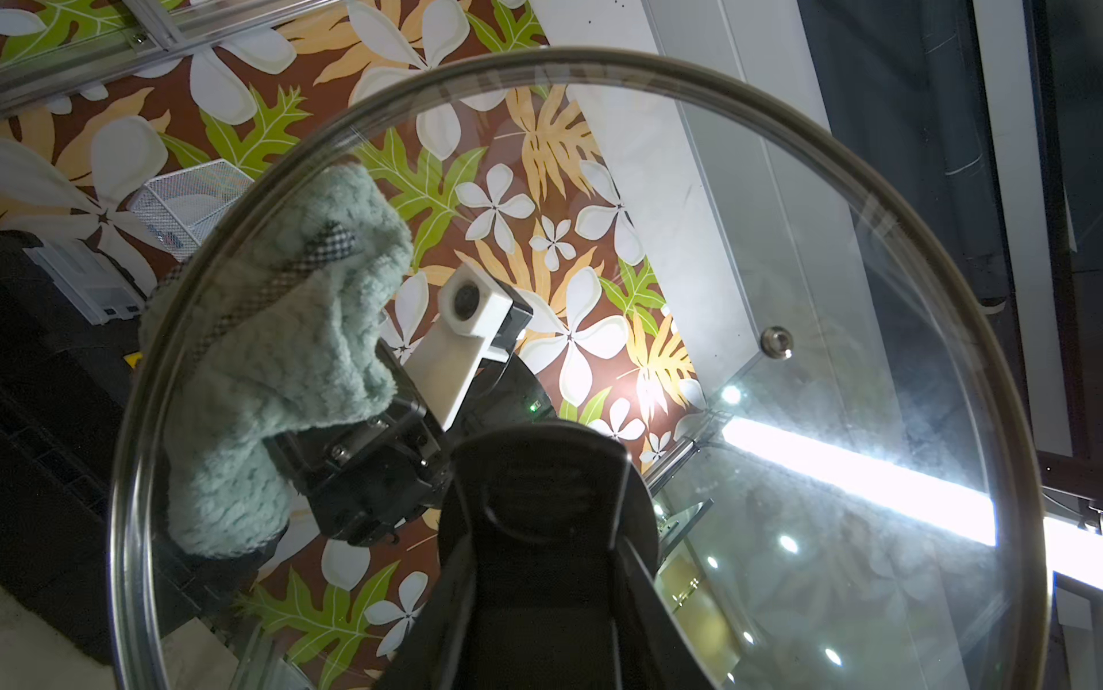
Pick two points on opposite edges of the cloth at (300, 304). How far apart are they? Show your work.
Real size ≈ 14.6 cm
Opposite edges: (250, 550), (328, 169)
Size in the image = √((328 - 250)² + (550 - 169)²) = 389 px
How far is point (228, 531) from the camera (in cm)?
14.7
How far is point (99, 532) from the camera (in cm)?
37.8
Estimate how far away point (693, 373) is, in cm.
91.9
